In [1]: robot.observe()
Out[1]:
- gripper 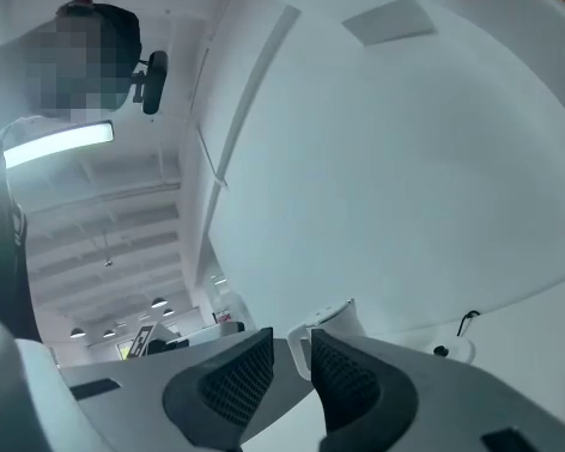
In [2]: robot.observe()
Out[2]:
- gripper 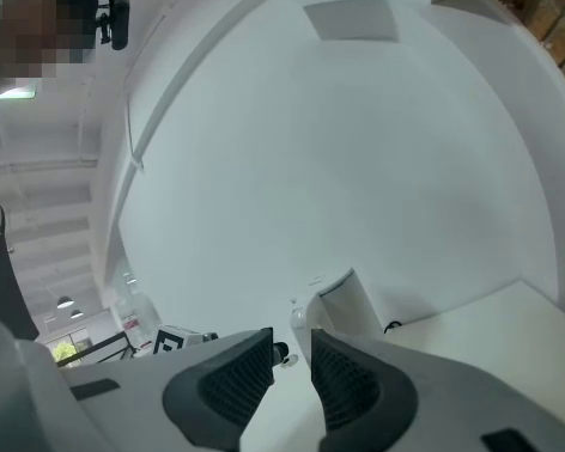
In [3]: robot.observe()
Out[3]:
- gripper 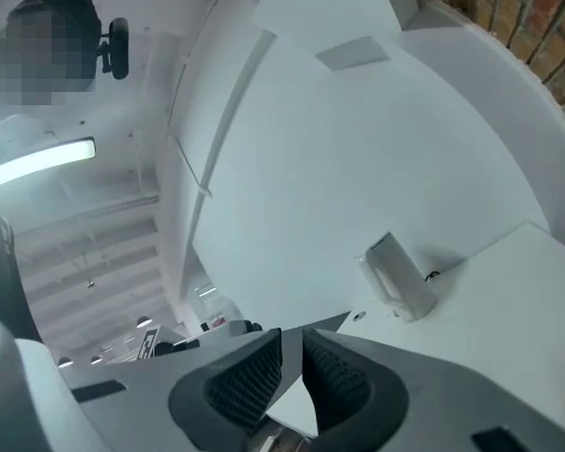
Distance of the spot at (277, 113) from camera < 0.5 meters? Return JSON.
{"value": false}
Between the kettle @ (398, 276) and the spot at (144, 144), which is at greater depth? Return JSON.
{"value": "spot at (144, 144)"}
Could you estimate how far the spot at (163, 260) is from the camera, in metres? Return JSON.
{"value_m": 3.68}
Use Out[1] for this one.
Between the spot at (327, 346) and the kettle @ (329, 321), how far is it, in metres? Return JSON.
{"value_m": 0.34}
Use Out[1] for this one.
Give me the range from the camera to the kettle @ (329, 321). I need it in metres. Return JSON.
{"value_m": 0.37}
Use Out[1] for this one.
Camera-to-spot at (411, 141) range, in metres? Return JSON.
{"value_m": 0.41}
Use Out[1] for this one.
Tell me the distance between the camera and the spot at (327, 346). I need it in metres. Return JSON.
{"value_m": 0.08}
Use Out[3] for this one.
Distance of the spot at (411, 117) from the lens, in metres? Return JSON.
{"value_m": 0.48}
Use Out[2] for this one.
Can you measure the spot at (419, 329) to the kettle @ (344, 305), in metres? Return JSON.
{"value_m": 0.29}
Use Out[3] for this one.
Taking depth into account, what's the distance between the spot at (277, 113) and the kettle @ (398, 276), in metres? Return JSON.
{"value_m": 0.89}
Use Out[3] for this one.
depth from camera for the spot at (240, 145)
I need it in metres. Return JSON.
{"value_m": 1.09}
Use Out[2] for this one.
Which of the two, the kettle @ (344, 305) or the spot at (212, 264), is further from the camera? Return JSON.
{"value": "spot at (212, 264)"}
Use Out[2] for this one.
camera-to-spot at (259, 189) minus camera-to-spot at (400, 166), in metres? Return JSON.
{"value_m": 0.21}
